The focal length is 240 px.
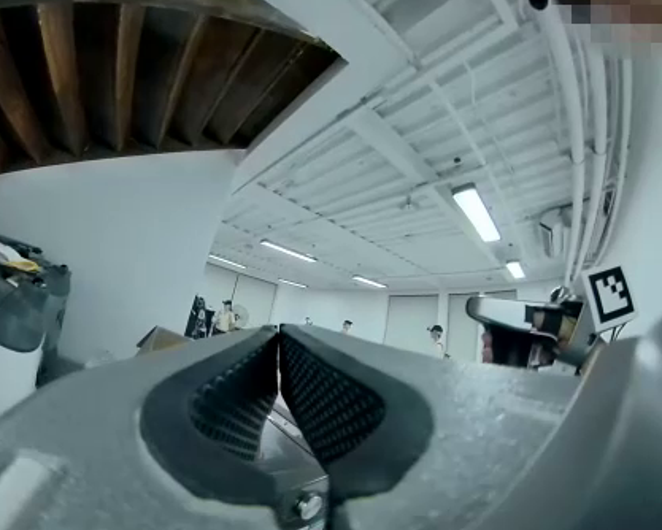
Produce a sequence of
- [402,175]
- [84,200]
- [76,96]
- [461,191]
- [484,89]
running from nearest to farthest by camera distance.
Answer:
[76,96], [84,200], [484,89], [461,191], [402,175]

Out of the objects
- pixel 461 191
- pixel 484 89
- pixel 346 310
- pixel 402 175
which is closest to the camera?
pixel 484 89

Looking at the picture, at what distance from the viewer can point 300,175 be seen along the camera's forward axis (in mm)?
2451

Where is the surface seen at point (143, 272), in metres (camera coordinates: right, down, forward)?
(-1.277, 0.110, 1.375)

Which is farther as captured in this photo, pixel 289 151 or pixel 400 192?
pixel 400 192

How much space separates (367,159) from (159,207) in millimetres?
1827

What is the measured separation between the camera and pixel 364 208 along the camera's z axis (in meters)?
2.994

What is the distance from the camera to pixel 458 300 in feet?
19.977

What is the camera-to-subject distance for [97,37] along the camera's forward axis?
1.153 feet

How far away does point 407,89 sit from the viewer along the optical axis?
3.317 feet

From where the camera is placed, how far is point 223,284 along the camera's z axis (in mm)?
5891

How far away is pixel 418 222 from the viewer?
327.4 cm

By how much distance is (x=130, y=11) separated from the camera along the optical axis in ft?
1.081

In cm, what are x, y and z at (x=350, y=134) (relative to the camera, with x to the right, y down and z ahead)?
(18.9, -105.6, 178.6)

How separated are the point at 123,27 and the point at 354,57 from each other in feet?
3.384

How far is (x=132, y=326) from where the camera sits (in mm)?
1327

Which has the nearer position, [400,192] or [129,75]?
[129,75]

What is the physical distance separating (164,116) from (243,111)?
1.780 feet

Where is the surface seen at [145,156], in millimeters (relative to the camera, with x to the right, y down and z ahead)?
(-1340, -746, 1287)

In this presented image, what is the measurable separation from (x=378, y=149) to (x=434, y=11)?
39.66 inches

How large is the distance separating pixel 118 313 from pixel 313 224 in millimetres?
2856

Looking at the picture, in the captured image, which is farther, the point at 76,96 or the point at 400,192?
the point at 400,192

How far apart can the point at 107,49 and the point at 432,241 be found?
4260 millimetres
